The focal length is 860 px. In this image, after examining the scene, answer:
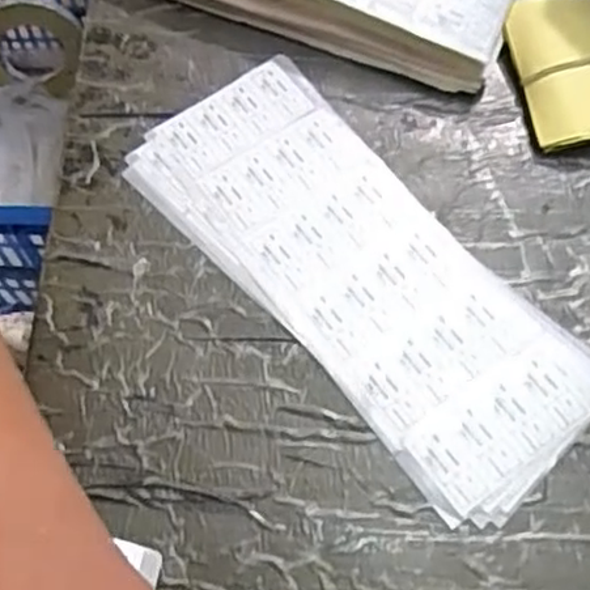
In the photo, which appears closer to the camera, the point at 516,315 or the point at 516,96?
the point at 516,315

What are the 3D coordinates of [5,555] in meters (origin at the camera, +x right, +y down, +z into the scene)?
(-0.091, 0.082, 0.269)

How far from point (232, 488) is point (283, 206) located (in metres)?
0.148

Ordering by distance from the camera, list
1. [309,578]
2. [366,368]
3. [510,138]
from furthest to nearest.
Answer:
[510,138], [366,368], [309,578]

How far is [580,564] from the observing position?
14.94 inches

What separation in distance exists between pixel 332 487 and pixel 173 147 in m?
0.197

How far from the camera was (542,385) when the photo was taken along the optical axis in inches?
16.05

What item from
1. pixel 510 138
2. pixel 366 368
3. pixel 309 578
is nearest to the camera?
pixel 309 578

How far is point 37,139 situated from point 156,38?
55.2cm

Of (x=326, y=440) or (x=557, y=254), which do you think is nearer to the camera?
(x=326, y=440)

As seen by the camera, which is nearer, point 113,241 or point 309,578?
point 309,578

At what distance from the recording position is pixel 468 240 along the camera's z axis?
0.442m

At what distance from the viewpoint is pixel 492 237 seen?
0.443m

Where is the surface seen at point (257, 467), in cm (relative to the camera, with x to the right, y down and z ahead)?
(-1.7, 7.8, 39.2)

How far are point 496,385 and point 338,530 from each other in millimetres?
100

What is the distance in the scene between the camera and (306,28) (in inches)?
18.96

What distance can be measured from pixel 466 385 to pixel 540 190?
119mm

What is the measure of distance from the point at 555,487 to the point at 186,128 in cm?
25.8

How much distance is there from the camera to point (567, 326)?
0.425m

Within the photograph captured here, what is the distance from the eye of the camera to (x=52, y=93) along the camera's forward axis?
40.18 inches

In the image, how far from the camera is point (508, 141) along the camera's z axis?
0.465 metres

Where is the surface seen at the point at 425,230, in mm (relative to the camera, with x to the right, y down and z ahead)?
(67, -33, 444)

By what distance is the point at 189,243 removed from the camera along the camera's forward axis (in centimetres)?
43.7
